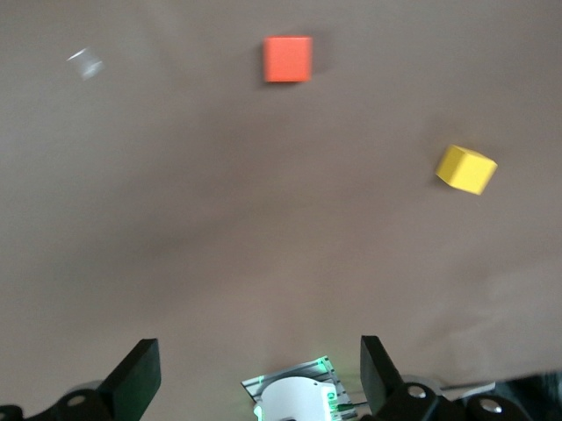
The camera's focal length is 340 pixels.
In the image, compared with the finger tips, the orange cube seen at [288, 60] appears higher.
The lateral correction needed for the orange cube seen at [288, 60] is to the right.
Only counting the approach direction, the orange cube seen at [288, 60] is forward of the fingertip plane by 10 inches.
